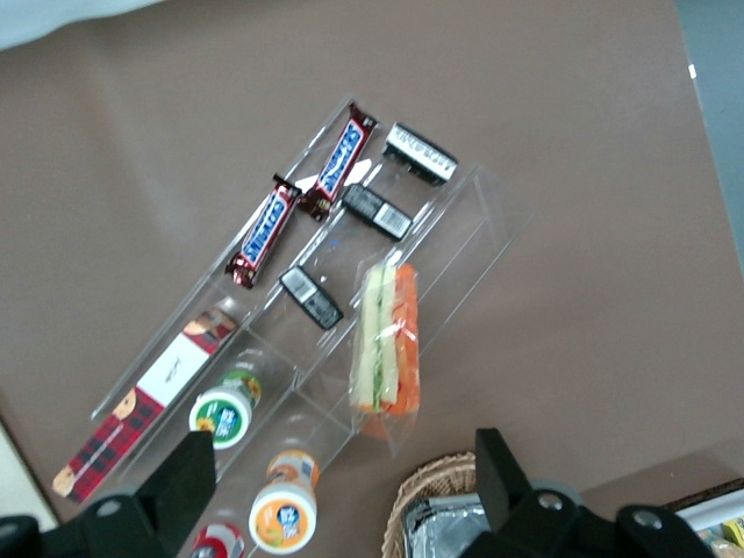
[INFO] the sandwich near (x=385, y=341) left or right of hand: right
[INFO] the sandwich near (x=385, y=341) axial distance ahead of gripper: 220 millimeters
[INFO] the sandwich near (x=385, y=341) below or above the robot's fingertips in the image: above
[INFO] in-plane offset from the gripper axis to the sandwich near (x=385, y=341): 15 millimeters right / 26 millimeters down
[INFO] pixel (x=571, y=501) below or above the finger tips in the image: below
